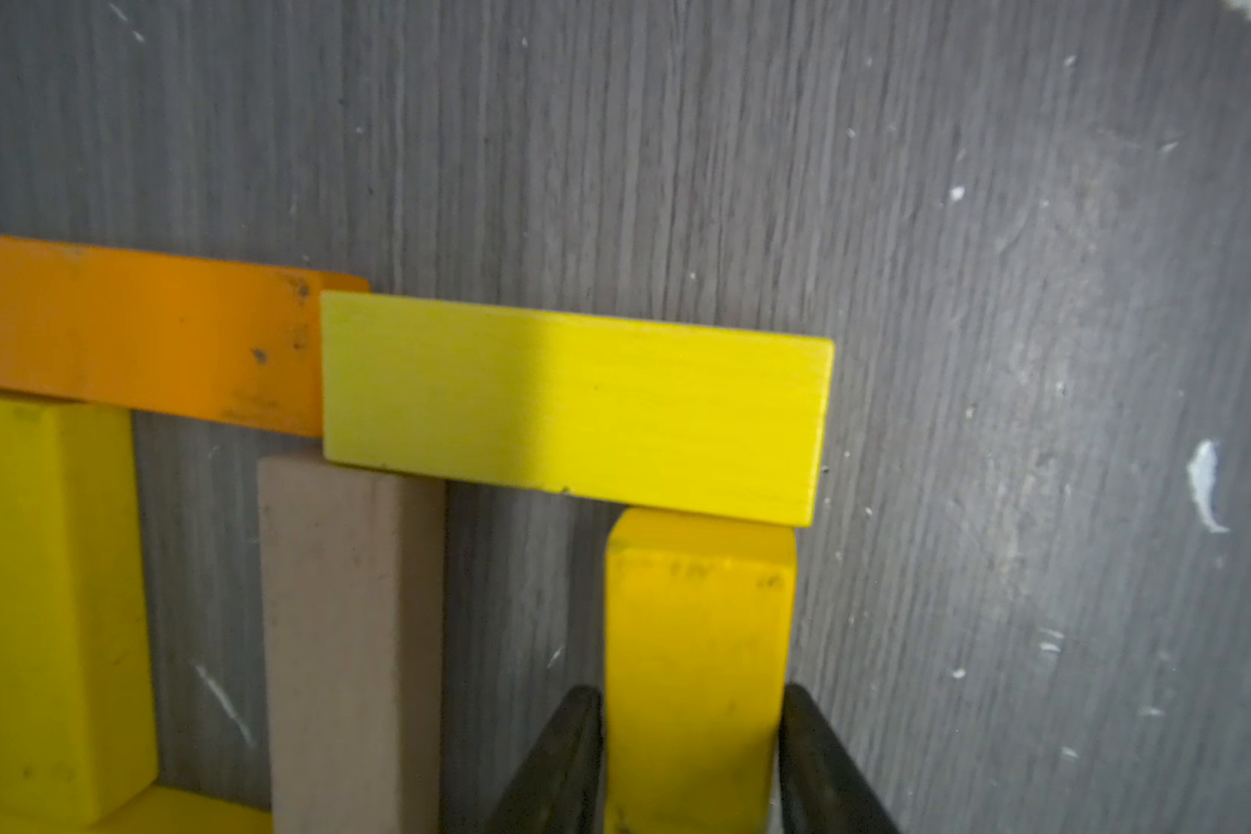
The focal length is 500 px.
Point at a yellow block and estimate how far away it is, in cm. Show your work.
Location: (647, 414)
Edges: (324, 383), (822, 433)
Span in pixels = √((822 - 324)² + (433 - 383)²) = 501 px
Actual span ≈ 8.7 cm
Depth = focal length × actual span / span in pixels = 500 × 8.7 / 501 = 8.7 cm
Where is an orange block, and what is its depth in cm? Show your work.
Location: (157, 332)
Edges: (136, 408), (157, 254)
Span in pixels = √((157 - 136)² + (408 - 254)²) = 155 px
Actual span ≈ 2.8 cm
Depth = focal length × actual span / span in pixels = 500 × 2.8 / 155 = 9.0 cm
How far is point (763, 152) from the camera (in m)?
0.090
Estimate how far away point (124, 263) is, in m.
0.094
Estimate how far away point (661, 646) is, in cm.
8.1
